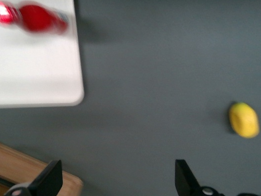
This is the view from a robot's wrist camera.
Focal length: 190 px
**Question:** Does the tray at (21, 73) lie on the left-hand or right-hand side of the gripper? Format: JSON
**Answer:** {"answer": "left"}

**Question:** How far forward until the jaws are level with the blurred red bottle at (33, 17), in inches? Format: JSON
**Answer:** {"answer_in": 6.3}

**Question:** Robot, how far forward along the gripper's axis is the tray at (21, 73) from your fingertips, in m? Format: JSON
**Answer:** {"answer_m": 0.305}

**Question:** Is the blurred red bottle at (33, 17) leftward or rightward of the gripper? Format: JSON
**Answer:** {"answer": "left"}

